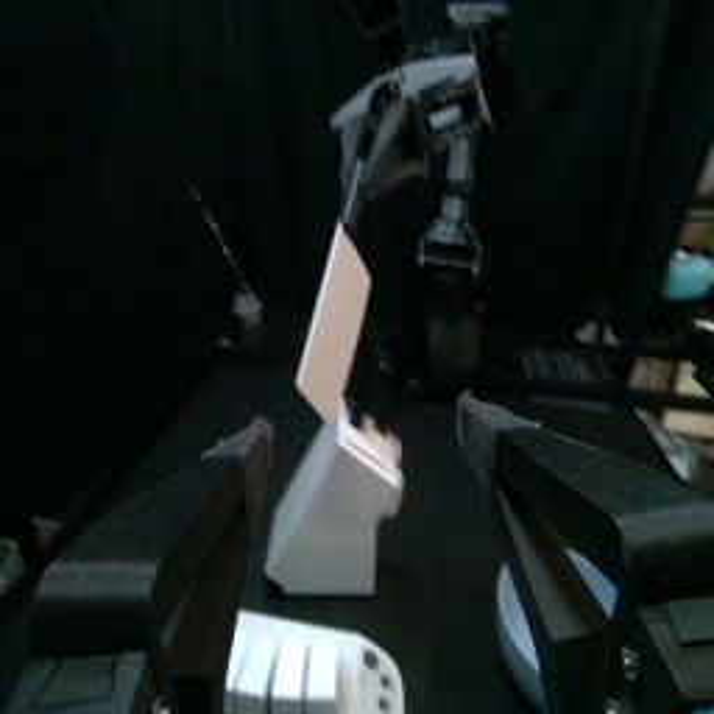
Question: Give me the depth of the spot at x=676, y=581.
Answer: ~7.2 cm

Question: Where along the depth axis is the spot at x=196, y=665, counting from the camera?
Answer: ~9.9 cm

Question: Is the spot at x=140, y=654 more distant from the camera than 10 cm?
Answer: no

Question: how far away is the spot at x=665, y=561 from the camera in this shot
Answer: ~7.2 cm

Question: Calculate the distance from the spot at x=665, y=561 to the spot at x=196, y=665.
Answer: ~9.6 cm

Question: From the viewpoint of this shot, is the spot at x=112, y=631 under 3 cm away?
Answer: no

